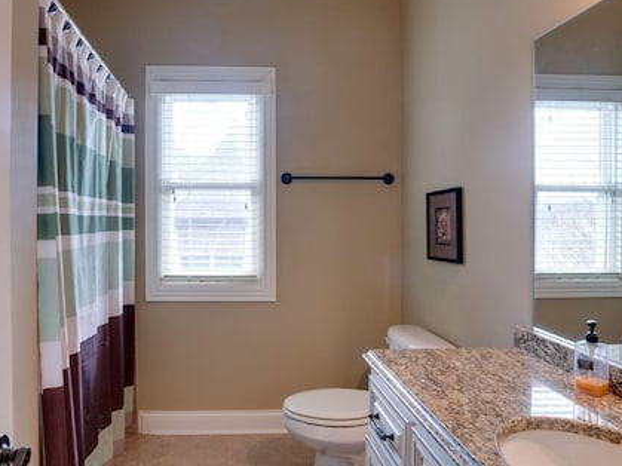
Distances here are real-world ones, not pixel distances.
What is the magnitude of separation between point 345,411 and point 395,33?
209cm

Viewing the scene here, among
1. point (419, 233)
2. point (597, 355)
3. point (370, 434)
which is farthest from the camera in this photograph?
point (419, 233)

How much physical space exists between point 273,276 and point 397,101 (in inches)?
49.8

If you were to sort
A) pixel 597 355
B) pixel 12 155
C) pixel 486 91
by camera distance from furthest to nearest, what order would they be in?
1. pixel 486 91
2. pixel 597 355
3. pixel 12 155

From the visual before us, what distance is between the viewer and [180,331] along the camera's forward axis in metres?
2.67

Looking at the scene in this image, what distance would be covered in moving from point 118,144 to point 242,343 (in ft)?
4.36

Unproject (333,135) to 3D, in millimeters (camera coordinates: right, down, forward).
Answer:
(122, -577, 2731)

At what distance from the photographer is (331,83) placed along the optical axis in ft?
8.90

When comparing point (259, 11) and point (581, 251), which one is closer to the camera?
point (581, 251)

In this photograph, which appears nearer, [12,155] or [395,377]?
[12,155]

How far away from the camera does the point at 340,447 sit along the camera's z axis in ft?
6.77

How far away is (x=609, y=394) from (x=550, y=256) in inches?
17.2

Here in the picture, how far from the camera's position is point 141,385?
2.67 metres

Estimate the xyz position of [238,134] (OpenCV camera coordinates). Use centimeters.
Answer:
(-43, -58, 267)

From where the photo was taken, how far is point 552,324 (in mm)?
1572

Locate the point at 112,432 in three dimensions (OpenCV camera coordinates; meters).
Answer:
(-0.96, 0.95, 2.20)

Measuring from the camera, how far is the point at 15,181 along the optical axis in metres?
1.13

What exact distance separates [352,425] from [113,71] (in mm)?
2216

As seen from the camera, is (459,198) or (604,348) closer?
(604,348)

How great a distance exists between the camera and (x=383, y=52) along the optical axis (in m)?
2.75

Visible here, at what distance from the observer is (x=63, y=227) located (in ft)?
4.98

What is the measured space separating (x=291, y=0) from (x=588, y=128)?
1847 millimetres

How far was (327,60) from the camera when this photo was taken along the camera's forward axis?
2699mm
